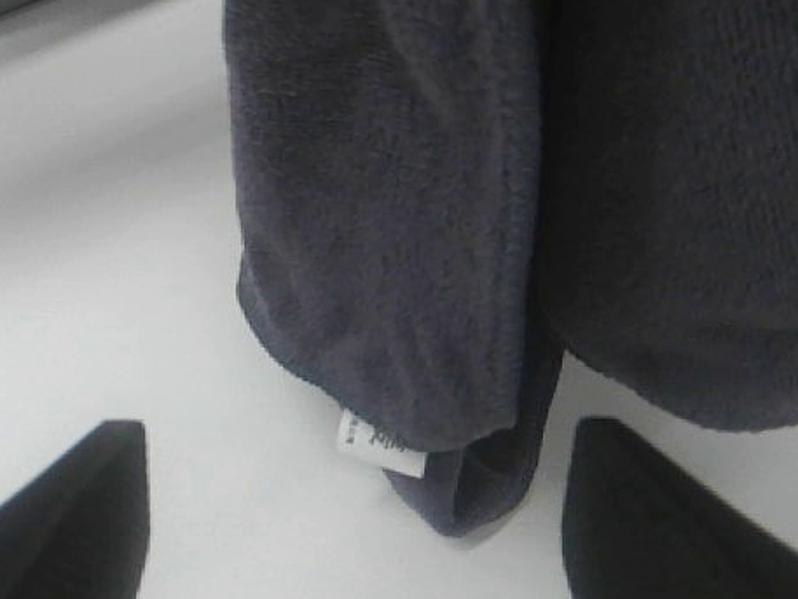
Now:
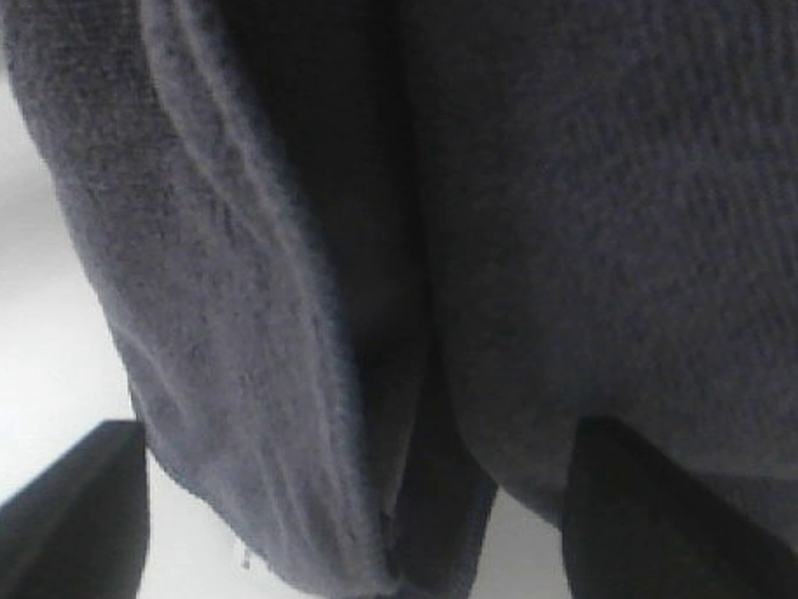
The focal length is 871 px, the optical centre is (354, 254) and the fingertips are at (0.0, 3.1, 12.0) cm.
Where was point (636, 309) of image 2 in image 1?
[740, 173]
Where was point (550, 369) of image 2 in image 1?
[658, 231]
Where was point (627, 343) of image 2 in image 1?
[728, 203]
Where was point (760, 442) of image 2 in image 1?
out of view
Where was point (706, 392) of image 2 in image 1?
[784, 247]
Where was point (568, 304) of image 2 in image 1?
[684, 170]
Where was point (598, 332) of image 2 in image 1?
[705, 194]
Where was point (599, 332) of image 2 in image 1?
[706, 194]
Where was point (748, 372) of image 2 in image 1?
out of view
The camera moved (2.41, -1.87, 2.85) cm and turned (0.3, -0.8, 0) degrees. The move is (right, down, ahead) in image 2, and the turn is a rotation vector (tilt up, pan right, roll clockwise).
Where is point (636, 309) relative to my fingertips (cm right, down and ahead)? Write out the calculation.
In image 1: (740, 173)
Lens distortion: small
Without the rotation = (740, 173) rotated by (-0.3, 0.8, 0) degrees = (754, 177)
Parallax in y = 177 - 309 = -132 px
Pixels from centre = 177 - 254 = -77 px
Depth = (focal length * move down - pixels from centre * move ahead) / parallax = (871 * (-1.87) - (-77) * 2.85) / (-132) = (-1628.77 - (-219.45)) / (-132) = -1409.32 / (-132) = 10.7 cm
Right of the camera = (x - centre x) * depth / focal length = (636 - 354) * 10.7 / 871 = 3.5 cm
Down from the camera = (y - centre y) * depth / focal length = (309 - 254) * 10.7 / 871 = 0.7 cm
From the fingertips = (right, down, depth) - fingertips = (3.5, 0.7, 10.7) - (0.0, 3.1, 12.0) = (3.5, -2.4, -1.3) cm
Between the fingers? no
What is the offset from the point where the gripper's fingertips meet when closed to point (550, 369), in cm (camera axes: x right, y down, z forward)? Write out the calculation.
In image 1: (658, 231)
Lens distortion: small
Without the rotation = (658, 231) rotated by (-0.3, 0.8, 0) degrees = (672, 235)
Parallax in y = 235 - 369 = -134 px
Pixels from centre = 235 - 254 = -19 px
Depth = (focal length * move down - pixels from centre * move ahead) / parallax = (871 * (-1.87) - (-19) * 2.85) / (-134) = (-1628.77 - (-54.15)) / (-134) = -1574.62 / (-134) = 11.8 cm
Right of the camera = (x - centre x) * depth / focal length = (550 - 354) * 11.8 / 871 = 2.7 cm
Down from the camera = (y - centre y) * depth / focal length = (369 - 254) * 11.8 / 871 = 1.6 cm
From the fingertips = (right, down, depth) - fingertips = (2.7, 1.6, 11.8) - (0.0, 3.1, 12.0) = (2.7, -1.5, -0.2) cm
Between the fingers? maybe
